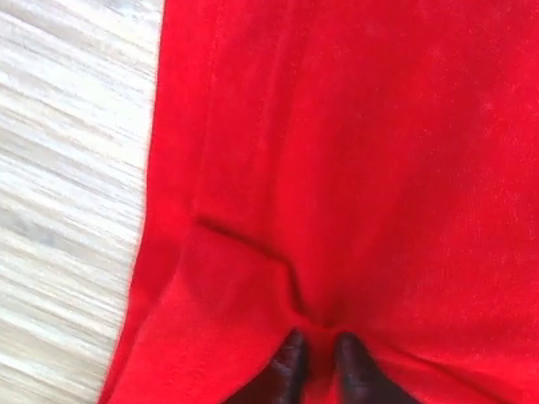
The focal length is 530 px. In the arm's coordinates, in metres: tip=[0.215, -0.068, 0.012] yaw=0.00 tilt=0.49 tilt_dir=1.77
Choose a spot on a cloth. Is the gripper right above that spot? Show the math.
Cloth: pixel (483, 166)
Spot straight below the gripper: (326, 332)
Gap right in the image ≈ 0.040 m
Gap up in the image ≈ 0.050 m
Image right, in the arm's axes = (cos(yaw), sin(yaw)) = (cos(0.00), sin(0.00)) = (1.000, 0.000)
Image up, in the arm's axes = (-sin(yaw), cos(yaw)) = (0.000, 1.000)
Move = gap right × image right + gap up × image up = 0.040 × (1.000, 0.000) + 0.050 × (0.000, 1.000) = (0.040, 0.050) m
Goal = tip + move = (0.215, -0.068) + (0.040, 0.050) = (0.255, -0.018) m
Distance to move = √(0.040² + 0.050²) = 0.064 m
Lined up (within 0.02 m)? 0.064 ≥ 0.02, so no
